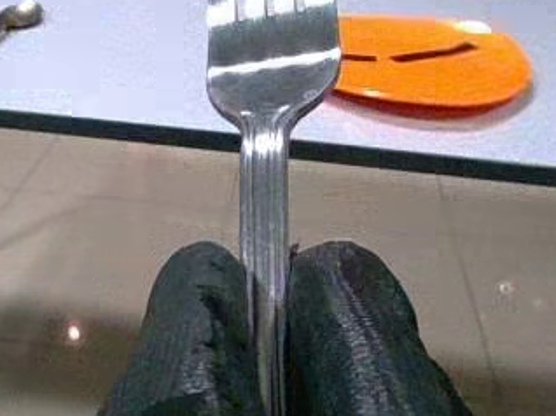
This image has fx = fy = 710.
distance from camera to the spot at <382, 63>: 58.5 cm
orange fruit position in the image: no orange fruit in view
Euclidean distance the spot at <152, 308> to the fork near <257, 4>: 6.8 cm
